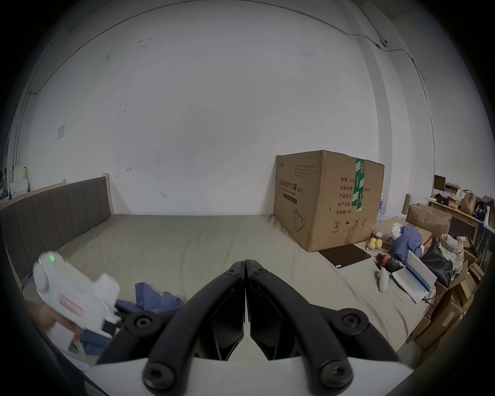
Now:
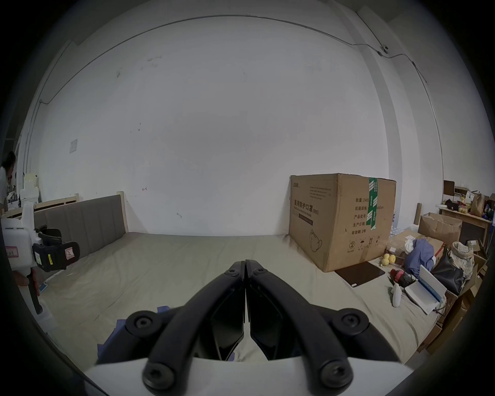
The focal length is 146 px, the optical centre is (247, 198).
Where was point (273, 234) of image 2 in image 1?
[257, 214]
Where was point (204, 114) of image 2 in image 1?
[190, 93]
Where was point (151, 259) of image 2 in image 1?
[134, 238]
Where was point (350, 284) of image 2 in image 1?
[335, 265]
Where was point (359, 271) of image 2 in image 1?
[344, 253]
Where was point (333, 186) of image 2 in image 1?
[317, 163]
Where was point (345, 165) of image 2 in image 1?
[334, 148]
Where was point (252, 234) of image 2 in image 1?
[237, 214]
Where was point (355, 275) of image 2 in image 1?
[340, 256]
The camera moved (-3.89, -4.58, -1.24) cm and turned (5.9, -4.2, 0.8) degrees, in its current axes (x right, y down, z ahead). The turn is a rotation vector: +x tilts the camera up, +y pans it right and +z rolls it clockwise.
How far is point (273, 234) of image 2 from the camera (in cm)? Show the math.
Match in image 1: (257, 214)
Lens distortion: small
With the camera's turn undone = (257, 214) rotated by (-5.9, 4.2, -0.8) degrees = (268, 229)
Disparity in x = 268 - 273 = -5 px, too small to triangulate
Estimated depth: about 120.4 cm
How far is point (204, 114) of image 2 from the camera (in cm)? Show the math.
Match in image 1: (190, 93)
Lens distortion: too large to triangulate
Estimated depth: about 103.6 cm
